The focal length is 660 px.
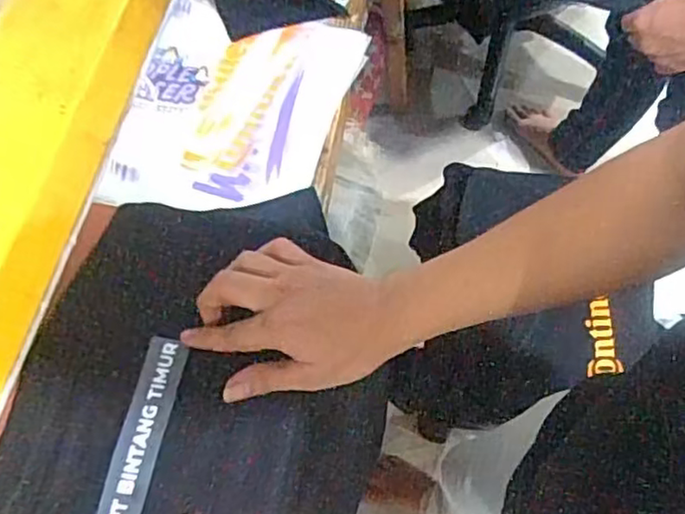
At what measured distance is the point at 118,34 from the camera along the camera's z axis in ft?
1.09

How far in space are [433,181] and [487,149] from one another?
16.0cm

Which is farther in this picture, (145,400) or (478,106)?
(478,106)

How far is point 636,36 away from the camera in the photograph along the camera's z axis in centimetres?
71.9

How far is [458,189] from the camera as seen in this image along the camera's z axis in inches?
42.09

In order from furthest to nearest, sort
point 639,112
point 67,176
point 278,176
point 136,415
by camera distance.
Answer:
point 639,112
point 278,176
point 136,415
point 67,176

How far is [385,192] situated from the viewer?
1.58 metres

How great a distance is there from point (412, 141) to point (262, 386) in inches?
48.75

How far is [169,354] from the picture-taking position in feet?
1.71

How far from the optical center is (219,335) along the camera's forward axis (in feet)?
1.67

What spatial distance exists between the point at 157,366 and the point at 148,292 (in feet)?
0.32

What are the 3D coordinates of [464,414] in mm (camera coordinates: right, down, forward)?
(188, 241, 982)

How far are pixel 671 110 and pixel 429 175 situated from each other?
68.2 cm

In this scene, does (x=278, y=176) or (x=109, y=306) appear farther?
(x=278, y=176)

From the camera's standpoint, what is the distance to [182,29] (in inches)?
33.94

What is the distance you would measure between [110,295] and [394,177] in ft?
3.62

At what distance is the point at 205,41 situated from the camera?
2.785ft

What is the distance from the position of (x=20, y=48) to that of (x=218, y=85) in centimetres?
51.4

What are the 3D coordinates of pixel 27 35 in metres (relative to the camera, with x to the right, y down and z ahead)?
(-0.135, -0.096, 0.317)

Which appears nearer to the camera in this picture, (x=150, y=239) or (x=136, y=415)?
(x=136, y=415)

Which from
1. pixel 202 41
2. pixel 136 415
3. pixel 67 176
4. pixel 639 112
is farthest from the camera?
pixel 639 112

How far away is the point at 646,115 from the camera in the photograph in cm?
125.2

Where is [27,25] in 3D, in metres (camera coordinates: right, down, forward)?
(-0.136, -0.101, 0.319)
